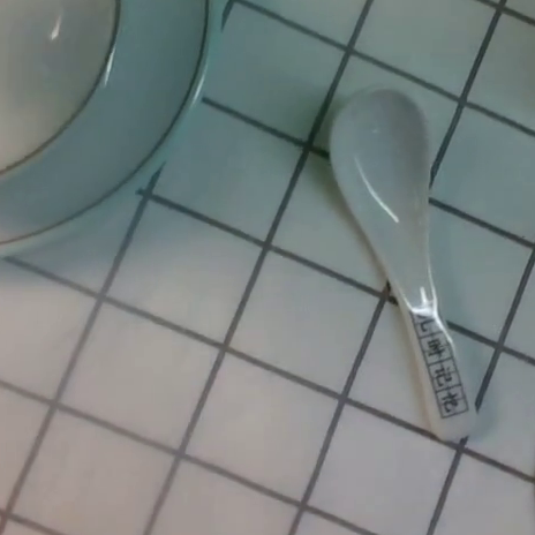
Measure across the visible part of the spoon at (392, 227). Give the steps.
True size ≈ 12.0 cm
Endpoints: (368, 91), (425, 413)
Size in pixels = √((425 - 368)² + (413 - 91)²) = 327 px
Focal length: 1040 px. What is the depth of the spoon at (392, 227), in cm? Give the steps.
Depth = focal length × true size / size in pixels = 1040 × 12.0 / 327 = 38.2 cm
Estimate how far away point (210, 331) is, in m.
0.372
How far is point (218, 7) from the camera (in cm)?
36.6
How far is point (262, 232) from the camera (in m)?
0.378
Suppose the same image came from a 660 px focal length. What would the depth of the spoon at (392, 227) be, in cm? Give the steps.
Depth = focal length × true size / size in pixels = 660 × 12.0 / 327 = 24.2 cm
